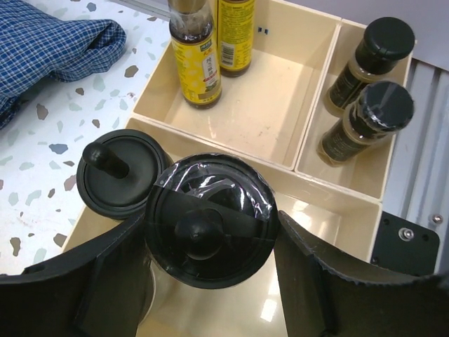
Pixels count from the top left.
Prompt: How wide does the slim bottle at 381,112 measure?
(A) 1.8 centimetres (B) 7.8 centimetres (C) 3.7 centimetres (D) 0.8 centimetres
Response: C

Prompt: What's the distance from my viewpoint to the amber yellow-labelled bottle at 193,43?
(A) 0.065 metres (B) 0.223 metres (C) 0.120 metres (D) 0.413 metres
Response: B

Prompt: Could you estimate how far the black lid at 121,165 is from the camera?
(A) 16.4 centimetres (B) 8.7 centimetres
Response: A

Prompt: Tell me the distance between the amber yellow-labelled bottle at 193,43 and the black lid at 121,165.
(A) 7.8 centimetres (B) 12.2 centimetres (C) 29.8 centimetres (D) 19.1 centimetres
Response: B

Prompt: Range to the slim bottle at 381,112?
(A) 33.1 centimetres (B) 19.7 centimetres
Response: B

